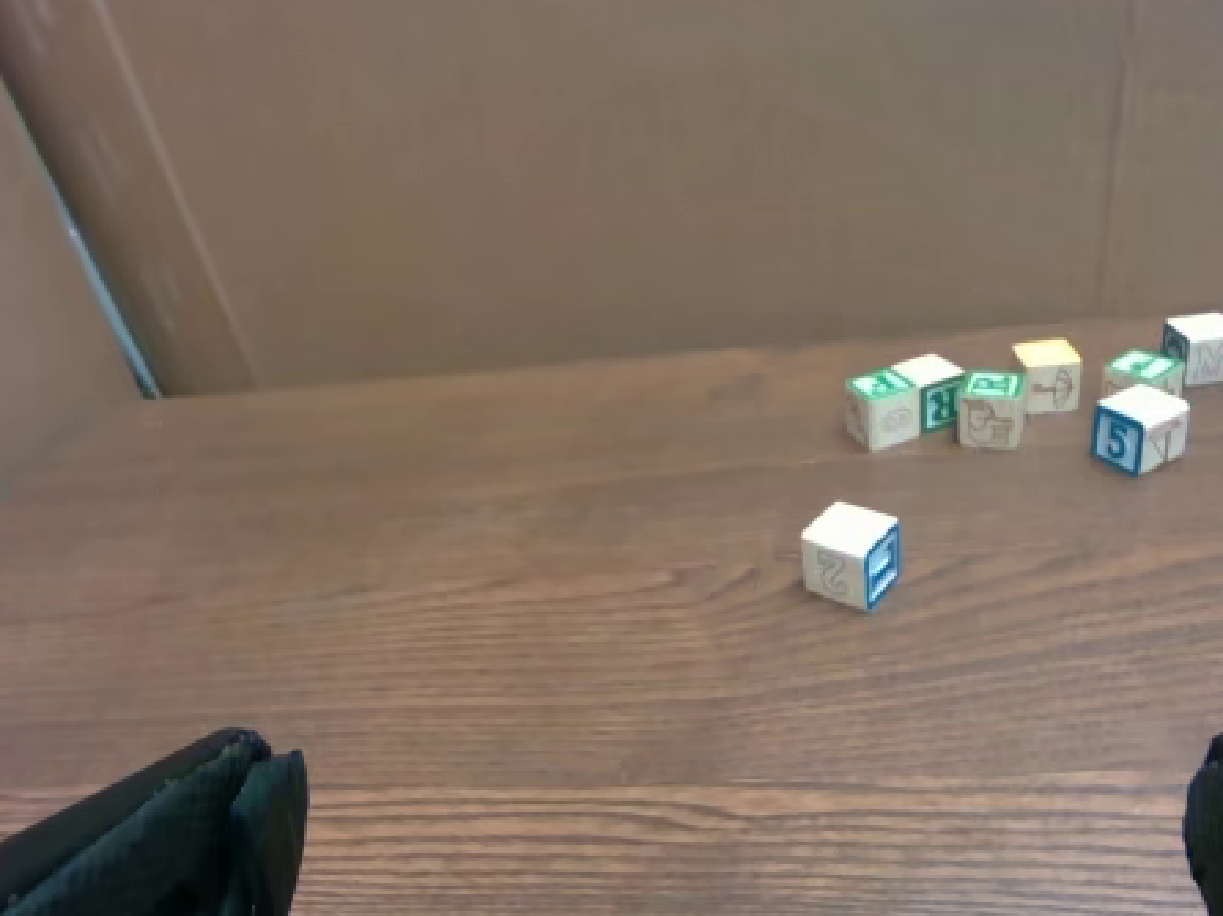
**Numbering them 1 and 2 from the right in this photo, which gets number 1, the football cube at (x=1139, y=415) or the white cube at (x=854, y=558)? Format: JSON**
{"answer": "the football cube"}

**Going to the football cube at (x=1139, y=415) after the white cube at (x=854, y=558), would the gripper head left or right? Format: JSON**
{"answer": "right"}

**If the photo were rotated 90 degrees clockwise, which would be further right: the football cube at (x=1139, y=415) or the white cube at (x=854, y=558)? Format: JSON**
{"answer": "the football cube"}

